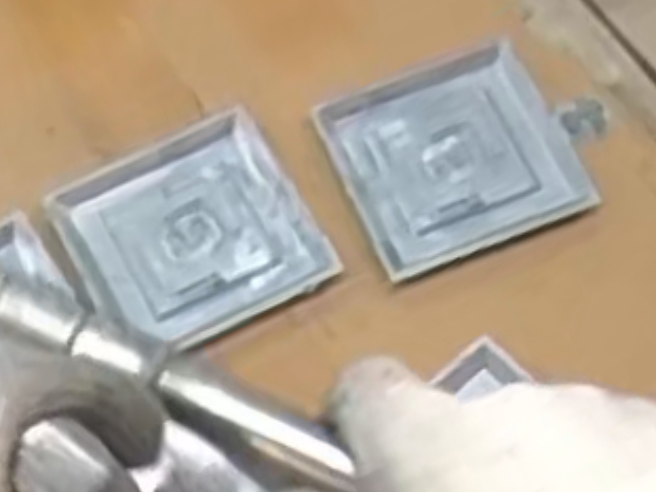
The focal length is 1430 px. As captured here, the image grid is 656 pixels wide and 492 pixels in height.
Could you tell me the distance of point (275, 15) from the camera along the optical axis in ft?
2.071

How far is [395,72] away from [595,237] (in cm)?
11.4

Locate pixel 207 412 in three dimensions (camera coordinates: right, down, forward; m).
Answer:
(-0.033, 0.045, 0.390)

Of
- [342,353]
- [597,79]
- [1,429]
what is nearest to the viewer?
[1,429]

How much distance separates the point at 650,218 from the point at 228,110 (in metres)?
0.177

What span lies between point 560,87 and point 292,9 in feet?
0.406

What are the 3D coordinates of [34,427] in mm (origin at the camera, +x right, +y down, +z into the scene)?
(-70, 43, 345)

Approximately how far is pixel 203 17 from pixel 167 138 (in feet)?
0.222

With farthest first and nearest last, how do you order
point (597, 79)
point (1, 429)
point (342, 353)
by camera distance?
point (597, 79)
point (342, 353)
point (1, 429)

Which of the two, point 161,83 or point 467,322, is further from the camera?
point 161,83

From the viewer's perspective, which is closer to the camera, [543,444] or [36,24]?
[543,444]

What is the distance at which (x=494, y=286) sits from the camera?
55.3cm

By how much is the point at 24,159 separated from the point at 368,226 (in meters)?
0.145

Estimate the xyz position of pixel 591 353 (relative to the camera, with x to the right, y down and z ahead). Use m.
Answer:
(0.100, 0.041, 0.536)

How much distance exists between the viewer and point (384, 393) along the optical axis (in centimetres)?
37.6

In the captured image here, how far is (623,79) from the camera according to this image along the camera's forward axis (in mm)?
601

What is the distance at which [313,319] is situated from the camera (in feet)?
1.799

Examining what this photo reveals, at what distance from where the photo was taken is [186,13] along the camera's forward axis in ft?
2.069

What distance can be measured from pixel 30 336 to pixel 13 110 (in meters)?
0.219

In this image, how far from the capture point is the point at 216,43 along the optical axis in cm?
62.1

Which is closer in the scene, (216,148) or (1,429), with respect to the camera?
(1,429)

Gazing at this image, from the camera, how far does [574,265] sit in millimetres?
557

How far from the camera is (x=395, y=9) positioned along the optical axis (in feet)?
2.068
